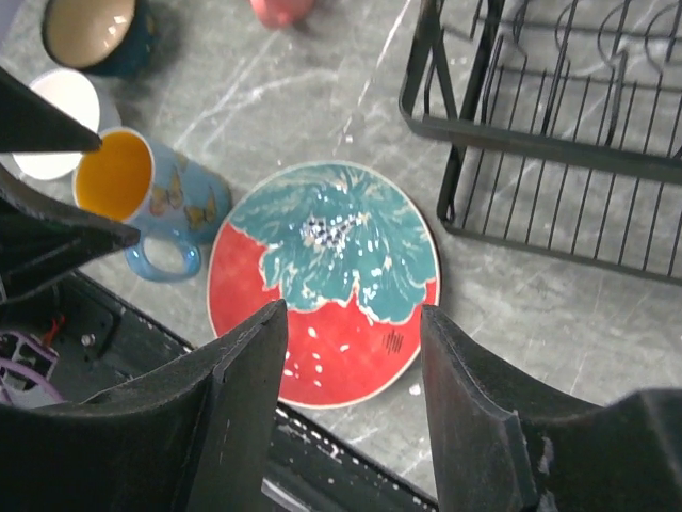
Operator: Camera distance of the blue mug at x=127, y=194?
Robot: 0.417 m
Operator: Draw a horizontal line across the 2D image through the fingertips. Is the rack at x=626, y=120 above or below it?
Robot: above
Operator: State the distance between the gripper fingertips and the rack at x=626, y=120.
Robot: 0.355 m
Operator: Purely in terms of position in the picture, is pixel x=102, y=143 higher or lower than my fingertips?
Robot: higher
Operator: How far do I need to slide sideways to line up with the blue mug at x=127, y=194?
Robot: left by 0.215 m
